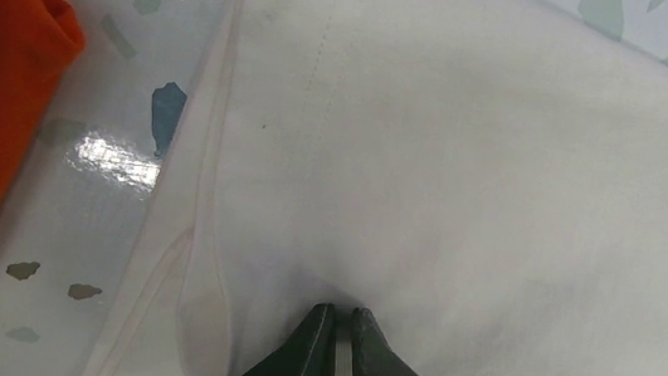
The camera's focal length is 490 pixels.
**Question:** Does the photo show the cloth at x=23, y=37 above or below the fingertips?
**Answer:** above

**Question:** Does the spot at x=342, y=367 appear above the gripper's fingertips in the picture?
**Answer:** no

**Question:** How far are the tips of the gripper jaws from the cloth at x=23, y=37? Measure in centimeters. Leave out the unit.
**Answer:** 10.3

